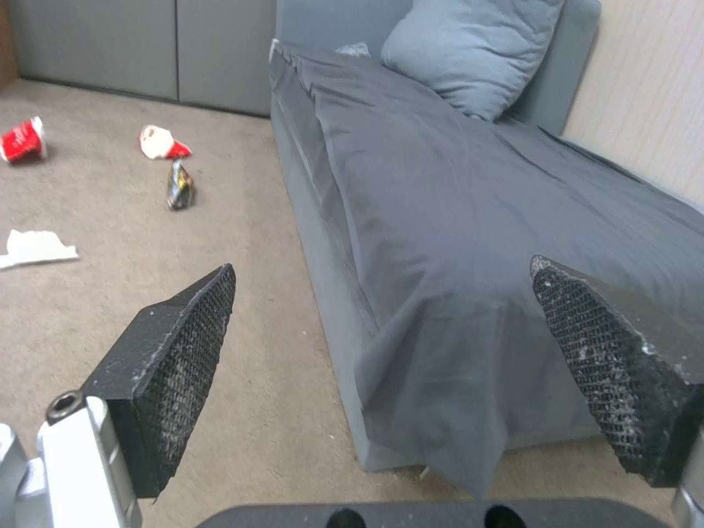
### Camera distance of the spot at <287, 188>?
114.0 cm

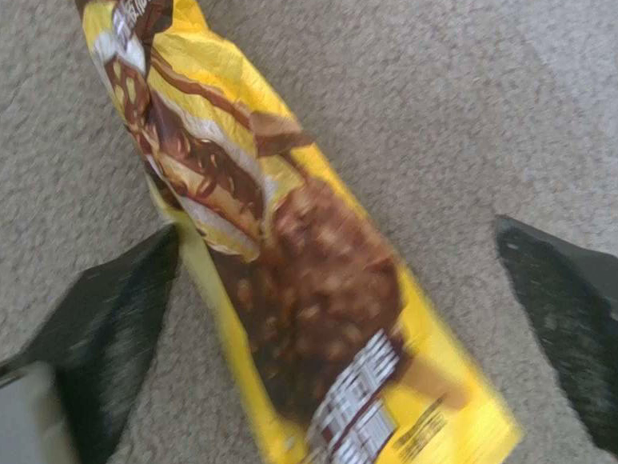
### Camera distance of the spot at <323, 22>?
13.6 cm

